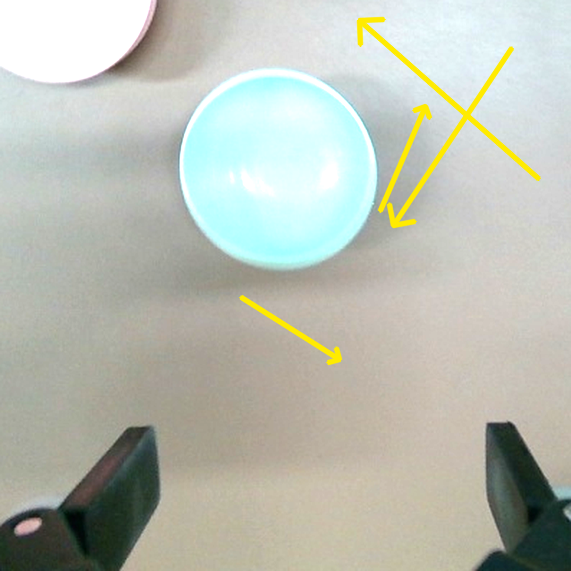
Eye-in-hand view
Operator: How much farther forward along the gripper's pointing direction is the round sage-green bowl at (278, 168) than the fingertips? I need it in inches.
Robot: 10.5 inches
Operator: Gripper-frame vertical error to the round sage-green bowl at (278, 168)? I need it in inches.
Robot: up 2.9 inches
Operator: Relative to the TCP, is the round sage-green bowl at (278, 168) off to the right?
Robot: no
